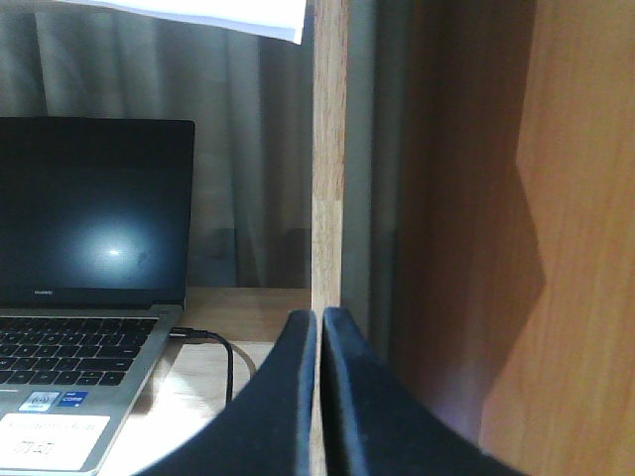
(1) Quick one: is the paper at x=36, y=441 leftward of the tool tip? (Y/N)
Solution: Y
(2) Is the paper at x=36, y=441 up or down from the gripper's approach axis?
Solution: down
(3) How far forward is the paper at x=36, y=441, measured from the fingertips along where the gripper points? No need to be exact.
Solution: 17 centimetres
